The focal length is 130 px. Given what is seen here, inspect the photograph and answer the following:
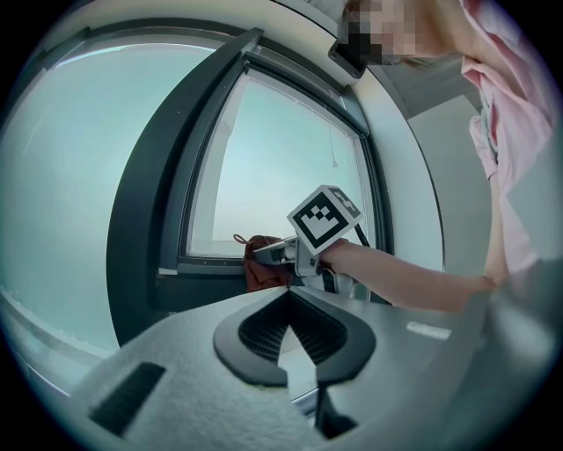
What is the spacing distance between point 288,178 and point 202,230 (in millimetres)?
301

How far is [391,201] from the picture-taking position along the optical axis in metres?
0.617

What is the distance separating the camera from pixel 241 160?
35.6 centimetres

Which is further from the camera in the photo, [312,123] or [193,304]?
[312,123]

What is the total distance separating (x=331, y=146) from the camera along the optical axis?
0.596 meters

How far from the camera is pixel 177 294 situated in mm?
184

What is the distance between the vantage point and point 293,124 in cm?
48.6

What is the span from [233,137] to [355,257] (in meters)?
0.437

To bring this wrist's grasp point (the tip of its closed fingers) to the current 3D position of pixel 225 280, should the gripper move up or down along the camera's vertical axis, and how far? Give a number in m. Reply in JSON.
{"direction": "down", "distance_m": 0.058}

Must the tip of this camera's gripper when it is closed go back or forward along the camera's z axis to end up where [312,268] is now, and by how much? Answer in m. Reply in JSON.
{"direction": "forward", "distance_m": 0.056}

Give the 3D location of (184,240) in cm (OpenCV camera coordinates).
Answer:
(-18.8, 3.2, 21.7)

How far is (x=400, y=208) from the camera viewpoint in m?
0.577

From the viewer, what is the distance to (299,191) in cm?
44.5

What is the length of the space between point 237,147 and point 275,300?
41.0cm

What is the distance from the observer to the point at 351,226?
14.0cm

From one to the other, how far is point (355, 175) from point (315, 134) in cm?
32.6

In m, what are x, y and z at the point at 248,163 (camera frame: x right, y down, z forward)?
(-0.104, -0.176, 0.366)

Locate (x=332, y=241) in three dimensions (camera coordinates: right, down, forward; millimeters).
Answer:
(57, 22, 149)

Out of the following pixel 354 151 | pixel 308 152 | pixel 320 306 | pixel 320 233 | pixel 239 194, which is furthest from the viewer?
pixel 354 151

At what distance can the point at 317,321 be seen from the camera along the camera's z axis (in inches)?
2.87

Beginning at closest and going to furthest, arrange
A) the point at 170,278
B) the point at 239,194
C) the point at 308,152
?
the point at 170,278 < the point at 239,194 < the point at 308,152

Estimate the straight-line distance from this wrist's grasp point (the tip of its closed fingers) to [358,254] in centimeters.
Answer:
10.5

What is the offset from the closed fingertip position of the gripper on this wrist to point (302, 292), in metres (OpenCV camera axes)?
(0.006, 0.000, -0.013)

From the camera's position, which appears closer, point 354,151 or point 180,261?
point 180,261

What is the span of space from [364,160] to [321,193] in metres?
0.770

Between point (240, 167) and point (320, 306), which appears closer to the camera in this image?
point (320, 306)

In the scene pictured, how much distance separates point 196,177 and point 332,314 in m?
0.314
